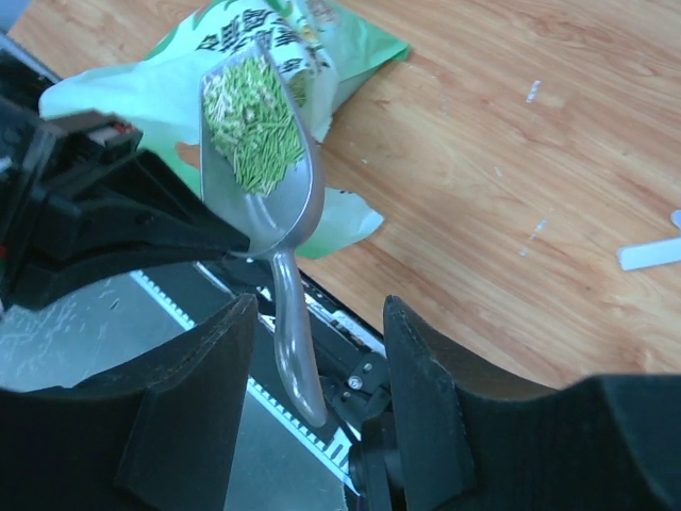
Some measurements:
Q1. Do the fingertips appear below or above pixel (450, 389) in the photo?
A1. Above.

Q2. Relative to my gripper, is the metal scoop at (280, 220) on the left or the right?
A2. Left.

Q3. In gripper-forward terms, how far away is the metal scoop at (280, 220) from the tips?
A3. Around 102mm.

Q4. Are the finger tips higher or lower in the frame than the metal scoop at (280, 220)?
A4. Lower.

